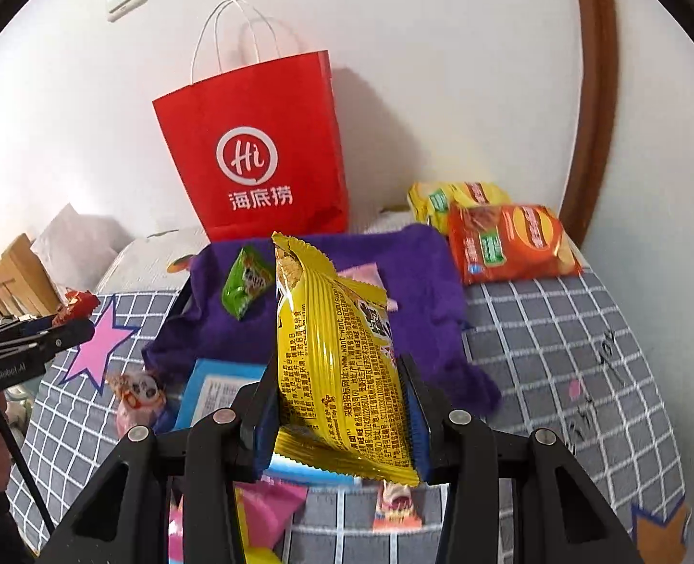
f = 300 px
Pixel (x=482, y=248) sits 332 millimetres from the camera.
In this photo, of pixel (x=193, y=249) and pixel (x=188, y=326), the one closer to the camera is pixel (x=188, y=326).
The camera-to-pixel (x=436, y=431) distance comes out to 69 millimetres.
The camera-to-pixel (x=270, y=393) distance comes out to 85 millimetres.
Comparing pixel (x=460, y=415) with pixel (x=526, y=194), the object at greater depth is pixel (x=526, y=194).
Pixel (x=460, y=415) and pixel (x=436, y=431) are 10 millimetres apart.
